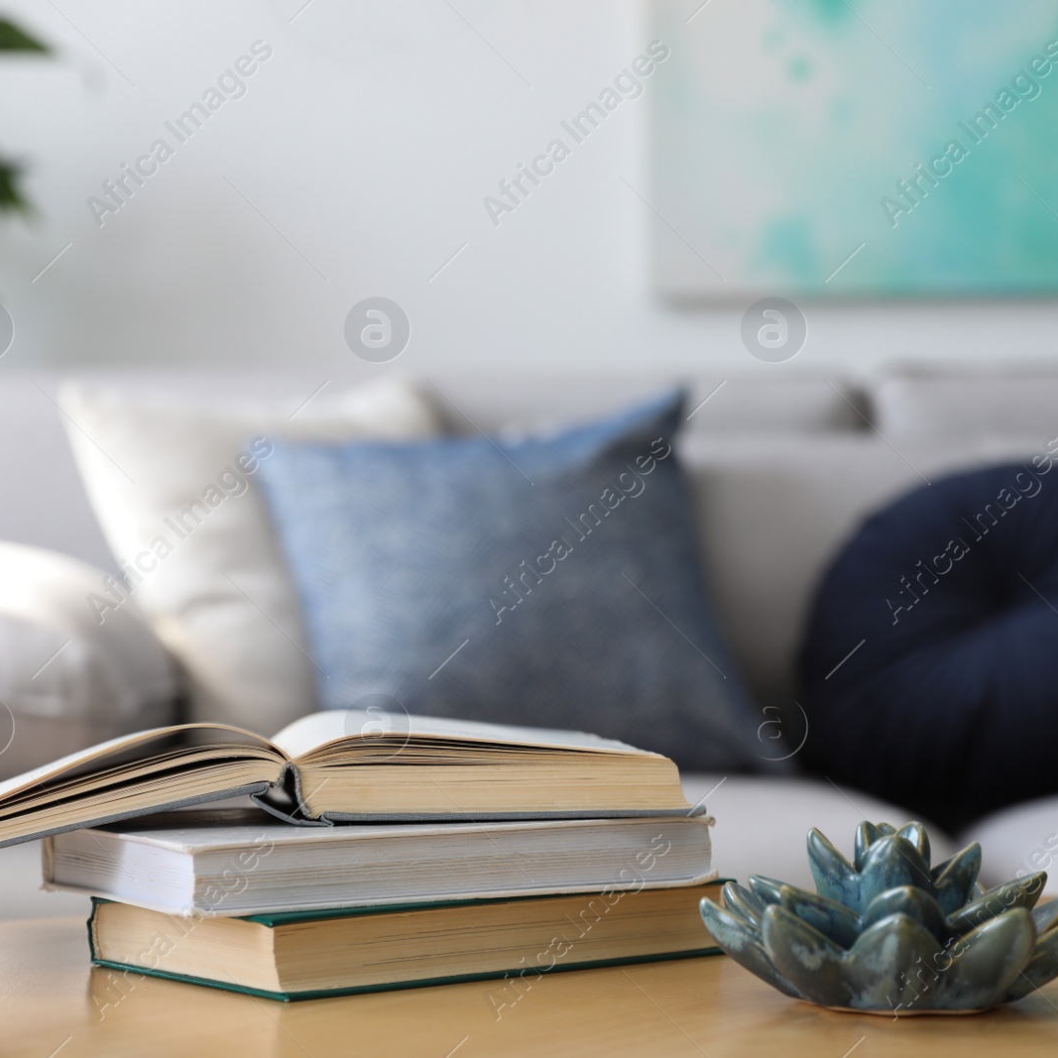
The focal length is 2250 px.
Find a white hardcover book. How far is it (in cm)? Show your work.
Pixel: (366, 862)
Edges: (42, 867), (708, 852)
Size in the image = sqrt((708 - 42)**2 + (867 - 852)**2) = 666 px
Real size ~ 21.9 cm
Distance from the camera = focal length * real size / size in the image = 2250 * 21.9 / 666 = 74.0 cm
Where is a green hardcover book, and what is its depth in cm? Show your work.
Pixel: (401, 939)
Edges: (91, 954), (705, 930)
Size in the image = sqrt((705 - 91)**2 + (954 - 930)**2) = 614 px
Real size ~ 20.3 cm
Distance from the camera = focal length * real size / size in the image = 2250 * 20.3 / 614 = 74.4 cm
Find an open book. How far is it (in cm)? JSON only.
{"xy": [308, 779], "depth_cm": 73.3}
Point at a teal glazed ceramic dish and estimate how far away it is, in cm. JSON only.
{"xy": [901, 928], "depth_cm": 67.1}
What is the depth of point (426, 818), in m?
0.74
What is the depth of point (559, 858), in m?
0.76
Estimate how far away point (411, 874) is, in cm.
73.7
